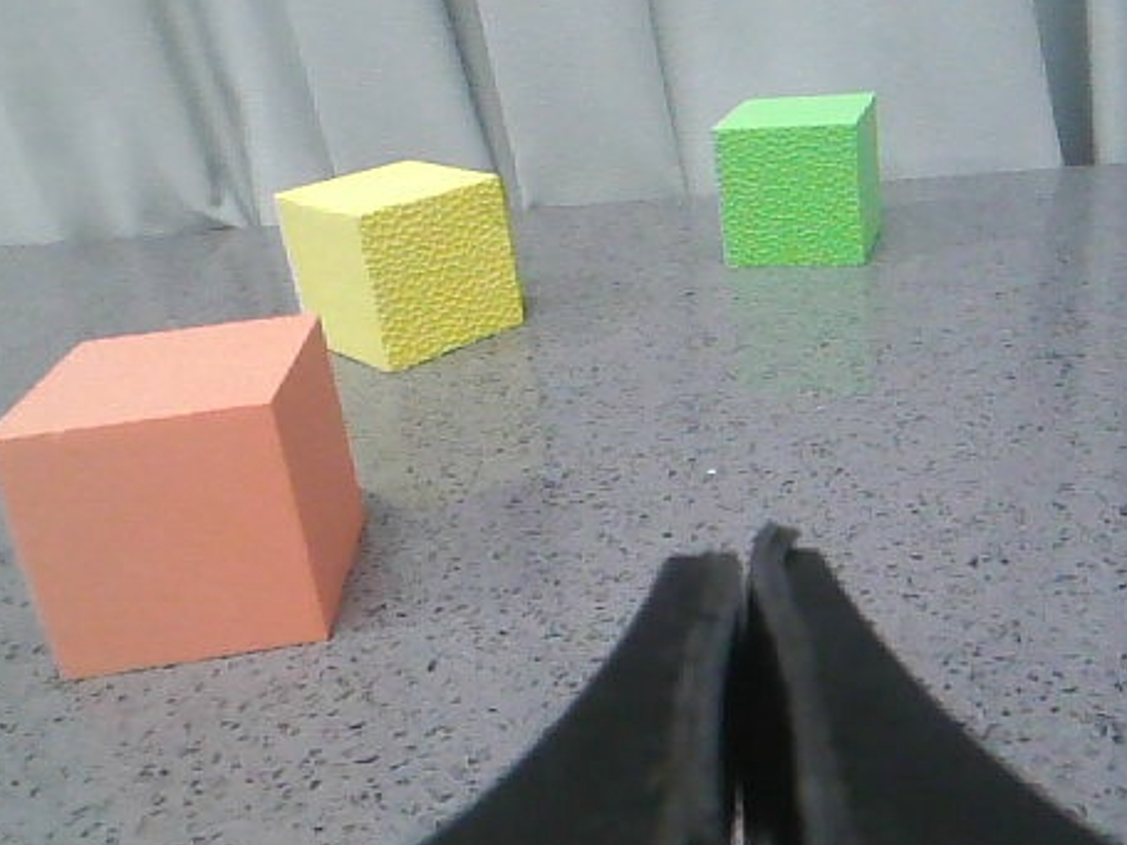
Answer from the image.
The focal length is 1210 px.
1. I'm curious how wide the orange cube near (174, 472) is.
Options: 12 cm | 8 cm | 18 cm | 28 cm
8 cm
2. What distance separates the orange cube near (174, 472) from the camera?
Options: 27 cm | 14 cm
27 cm
